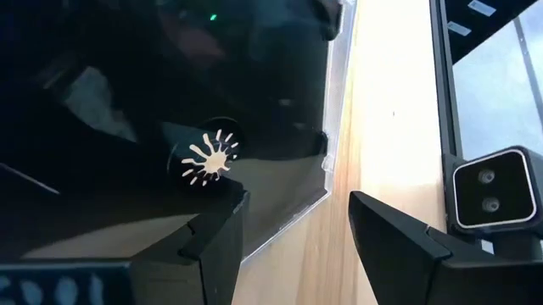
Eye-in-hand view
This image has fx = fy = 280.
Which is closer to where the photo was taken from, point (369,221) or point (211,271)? point (211,271)
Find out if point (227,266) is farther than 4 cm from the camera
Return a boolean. True
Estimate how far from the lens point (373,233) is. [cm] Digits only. 8.4
